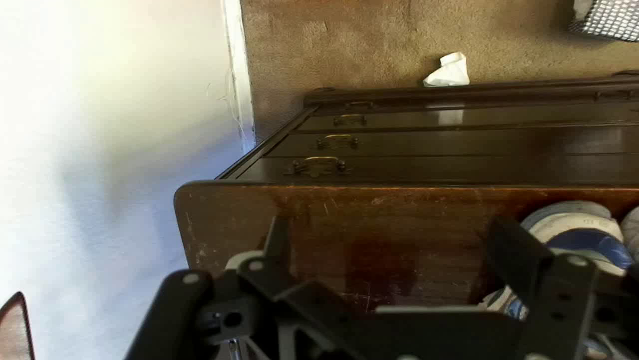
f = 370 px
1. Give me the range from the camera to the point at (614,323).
11.4 centimeters
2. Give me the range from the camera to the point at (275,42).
116.6 centimeters
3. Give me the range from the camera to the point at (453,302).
43.5 centimeters
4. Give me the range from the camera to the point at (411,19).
105.3 centimeters
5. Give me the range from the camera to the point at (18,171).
54.6 centimeters
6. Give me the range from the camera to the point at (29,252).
56.4 centimeters
